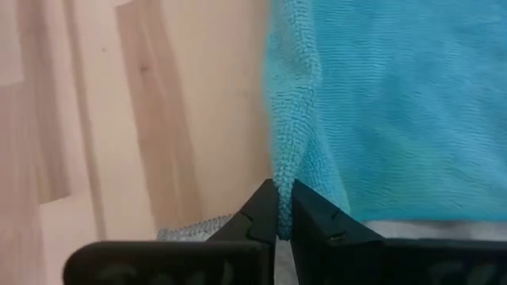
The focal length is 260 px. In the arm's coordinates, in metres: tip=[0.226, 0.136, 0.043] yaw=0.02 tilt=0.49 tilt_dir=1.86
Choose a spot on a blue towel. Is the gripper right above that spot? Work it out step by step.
Blue towel: pixel (386, 74)
Where the gripper would land: (282, 183)
Offset right in the picture ≈ 0.064 m
Offset up in the picture ≈ 0.068 m
Picture right, in the arm's axes = (cos(yaw), sin(yaw)) = (cos(0.02), sin(0.02)) = (1.000, 0.020)
Picture up, in the arm's axes = (-sin(yaw), cos(yaw)) = (-0.020, 1.000)
Move = offset right * picture right + offset up * picture up = 0.064 * (1.000, 0.020) + 0.068 * (-0.020, 1.000) = (0.063, 0.069) m
Target = tip + move = (0.226, 0.136) + (0.063, 0.069) = (0.289, 0.205) m
Distance to move = sqrt(0.063^2 + 0.069^2) = 0.093 m
Lined up (within 0.02 m)? 0.093 >= 0.02, so no
